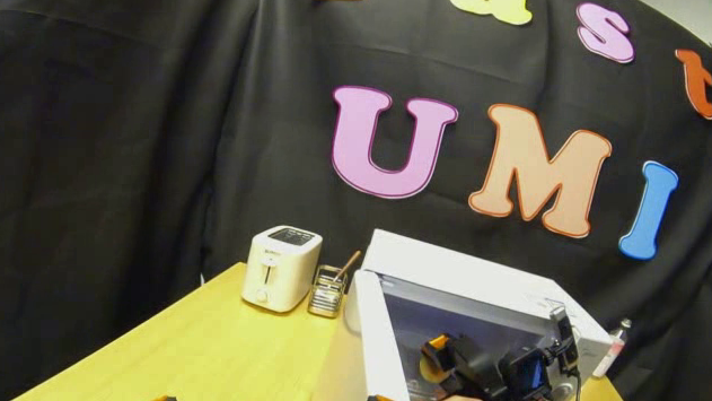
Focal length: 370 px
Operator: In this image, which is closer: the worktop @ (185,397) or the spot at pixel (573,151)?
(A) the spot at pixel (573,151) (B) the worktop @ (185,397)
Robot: B
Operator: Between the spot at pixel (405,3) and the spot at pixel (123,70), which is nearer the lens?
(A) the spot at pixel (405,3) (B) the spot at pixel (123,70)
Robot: B
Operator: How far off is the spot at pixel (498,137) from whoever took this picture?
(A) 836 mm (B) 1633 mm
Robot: A
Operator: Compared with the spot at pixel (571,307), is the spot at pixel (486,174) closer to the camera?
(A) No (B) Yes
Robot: A
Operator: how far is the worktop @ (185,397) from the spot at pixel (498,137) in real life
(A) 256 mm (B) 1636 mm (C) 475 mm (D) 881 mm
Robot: D
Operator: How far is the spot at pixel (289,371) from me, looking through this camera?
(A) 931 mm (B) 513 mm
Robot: B
